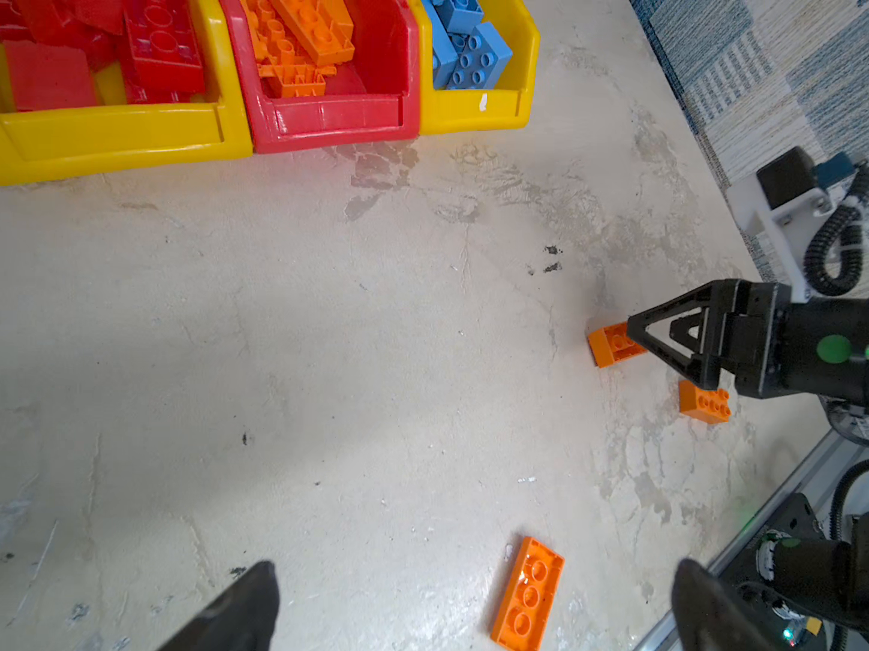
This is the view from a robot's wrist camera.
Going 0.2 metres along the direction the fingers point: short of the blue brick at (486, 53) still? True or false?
True
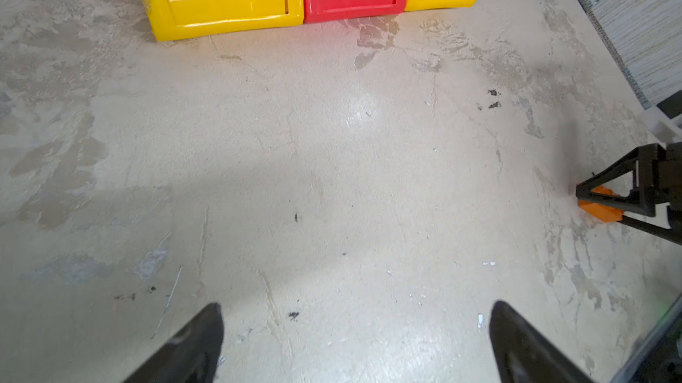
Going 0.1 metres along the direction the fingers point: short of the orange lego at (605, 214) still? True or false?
True
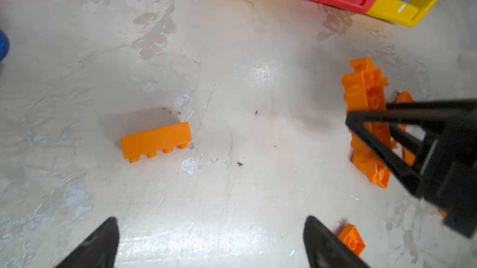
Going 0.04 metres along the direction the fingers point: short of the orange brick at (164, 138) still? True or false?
True
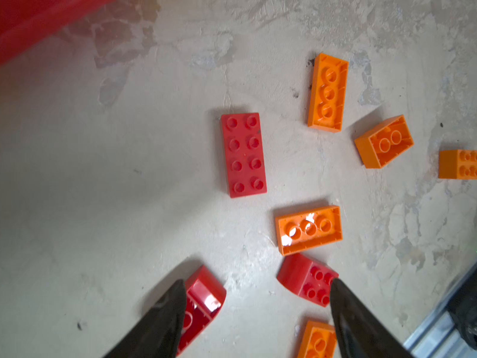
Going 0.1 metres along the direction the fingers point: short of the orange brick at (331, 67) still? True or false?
True
